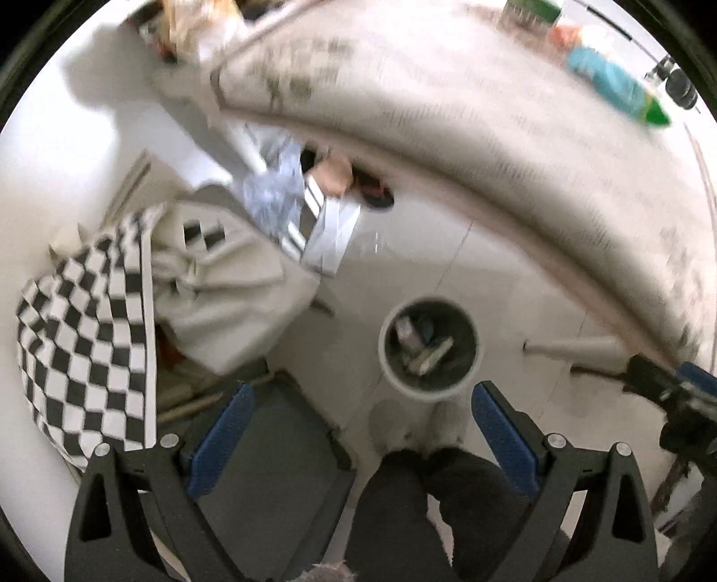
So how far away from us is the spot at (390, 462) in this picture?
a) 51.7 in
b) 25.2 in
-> b
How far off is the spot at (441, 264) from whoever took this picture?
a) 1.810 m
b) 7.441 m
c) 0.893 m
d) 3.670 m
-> c
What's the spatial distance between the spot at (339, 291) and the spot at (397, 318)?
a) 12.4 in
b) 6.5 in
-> a
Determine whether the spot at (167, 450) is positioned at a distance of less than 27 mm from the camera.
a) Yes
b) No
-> b
